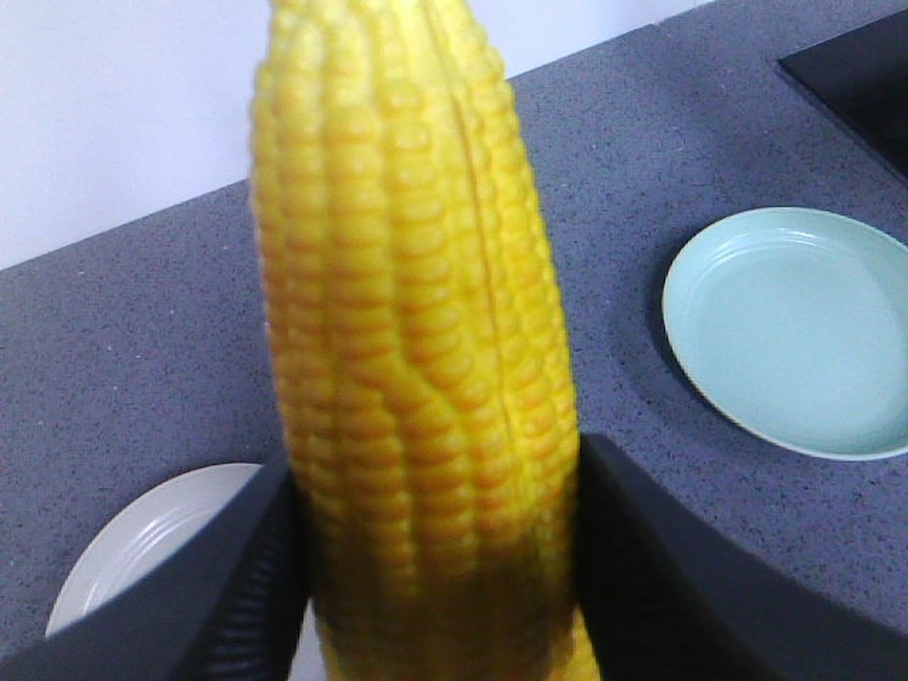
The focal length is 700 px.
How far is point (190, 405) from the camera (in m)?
0.492
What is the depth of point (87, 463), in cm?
47.4
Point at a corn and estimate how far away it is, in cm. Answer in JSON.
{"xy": [423, 383], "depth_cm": 8.8}
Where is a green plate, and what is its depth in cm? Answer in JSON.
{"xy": [786, 298], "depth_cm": 49.5}
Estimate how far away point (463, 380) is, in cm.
8.9
